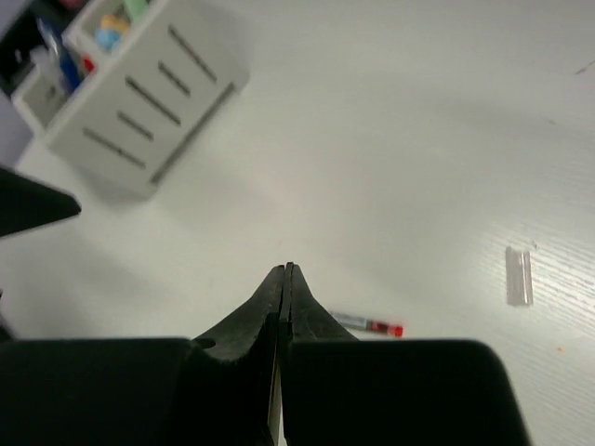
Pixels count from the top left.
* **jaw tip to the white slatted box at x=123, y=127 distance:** 29.5 centimetres.
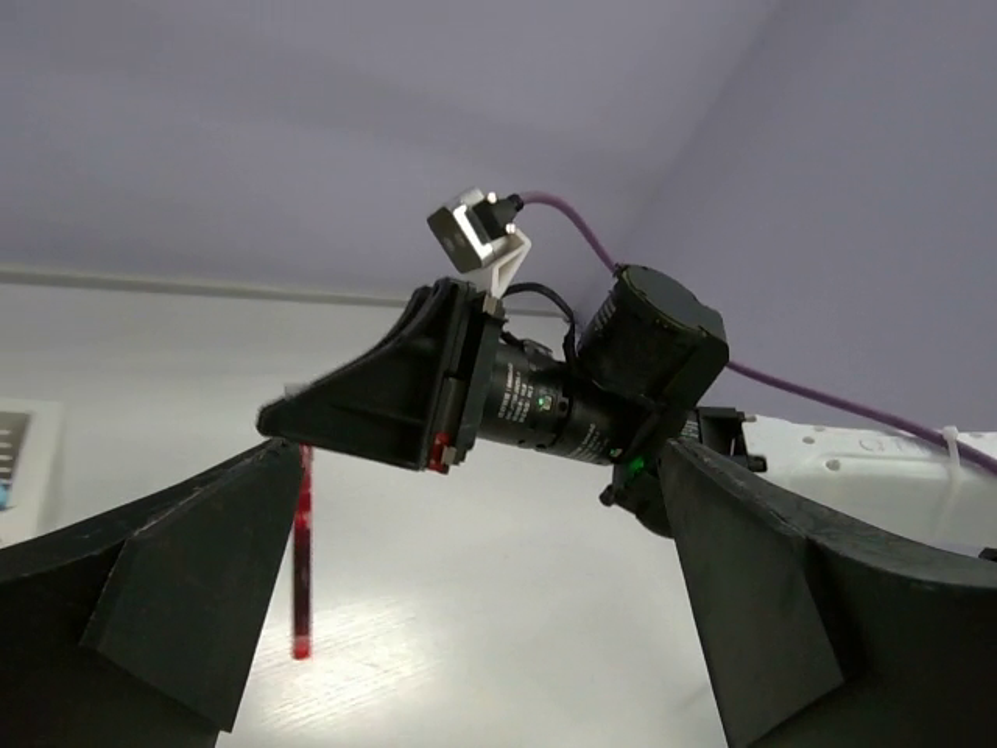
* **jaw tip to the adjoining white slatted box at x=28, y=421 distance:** 42.2 centimetres.
